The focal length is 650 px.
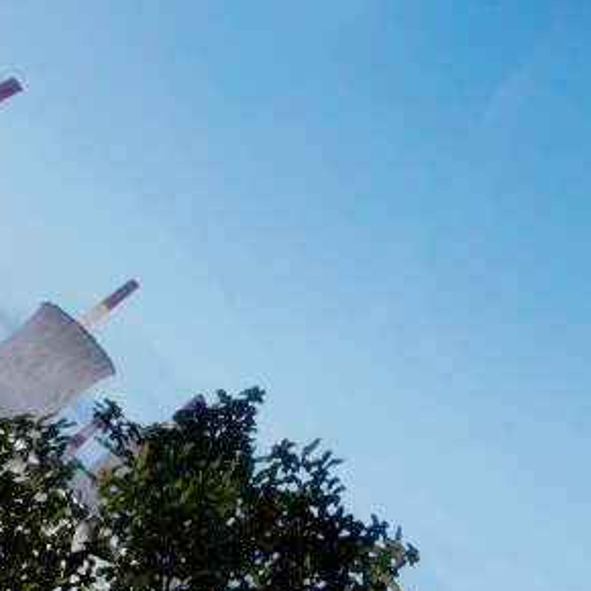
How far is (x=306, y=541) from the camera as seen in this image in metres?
5.73

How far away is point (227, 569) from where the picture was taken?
508 centimetres

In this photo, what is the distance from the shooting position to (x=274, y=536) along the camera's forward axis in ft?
20.6

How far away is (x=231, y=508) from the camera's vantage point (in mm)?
6584

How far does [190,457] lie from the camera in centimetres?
758

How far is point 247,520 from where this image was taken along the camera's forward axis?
263 inches

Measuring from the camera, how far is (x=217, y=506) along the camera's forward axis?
6490 mm

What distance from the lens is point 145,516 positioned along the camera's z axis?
6033 millimetres

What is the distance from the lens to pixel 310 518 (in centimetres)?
573
